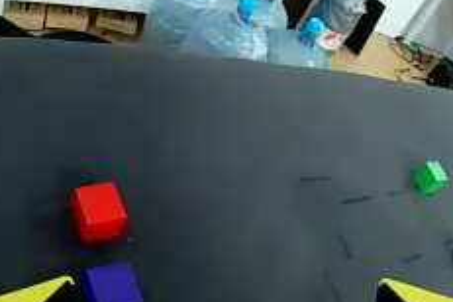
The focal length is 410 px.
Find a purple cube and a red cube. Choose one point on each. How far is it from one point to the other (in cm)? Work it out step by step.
Purple cube: at (112, 291), depth ≈ 23.9 cm
Red cube: at (99, 212), depth ≈ 27.2 cm
Gap across the image ≈ 4.7 cm
Depth gap = 27.2 - 23.9 = 3.3 cm
Straight-line distance = √(gap across the image² + depth gap²) = √(4.7² + 3.3²) = 5.7 cm
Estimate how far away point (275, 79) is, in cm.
52.3
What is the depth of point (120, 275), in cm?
24.8
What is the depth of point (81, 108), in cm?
36.1
